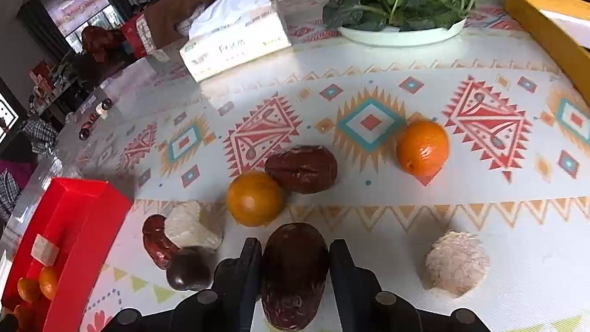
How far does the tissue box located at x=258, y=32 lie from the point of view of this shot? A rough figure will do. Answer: roughly 29 cm
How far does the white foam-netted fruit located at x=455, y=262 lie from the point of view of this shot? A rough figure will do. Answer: roughly 10 cm
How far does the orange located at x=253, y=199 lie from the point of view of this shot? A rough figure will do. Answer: roughly 14 cm
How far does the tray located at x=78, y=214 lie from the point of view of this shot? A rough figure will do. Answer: roughly 26 cm
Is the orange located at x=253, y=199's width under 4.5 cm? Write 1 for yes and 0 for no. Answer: 1
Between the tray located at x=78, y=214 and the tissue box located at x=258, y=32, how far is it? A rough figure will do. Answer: roughly 32 cm
